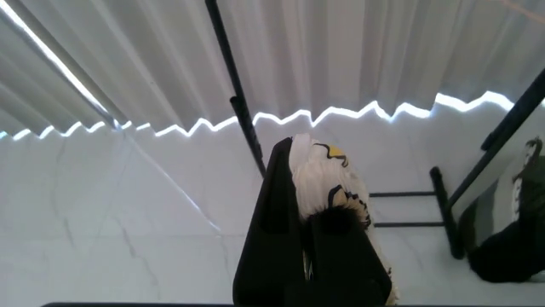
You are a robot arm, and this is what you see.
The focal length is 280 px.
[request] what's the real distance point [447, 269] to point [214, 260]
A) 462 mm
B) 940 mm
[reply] B)
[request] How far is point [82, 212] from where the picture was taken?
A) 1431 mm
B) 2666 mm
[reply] A)
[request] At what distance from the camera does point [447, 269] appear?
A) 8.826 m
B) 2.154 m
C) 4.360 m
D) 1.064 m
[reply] D)
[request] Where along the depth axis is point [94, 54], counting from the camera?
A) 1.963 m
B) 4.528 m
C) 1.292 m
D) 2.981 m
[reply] C)
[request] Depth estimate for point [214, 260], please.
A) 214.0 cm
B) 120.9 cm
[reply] B)
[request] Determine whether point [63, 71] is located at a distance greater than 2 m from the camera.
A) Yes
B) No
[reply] B)
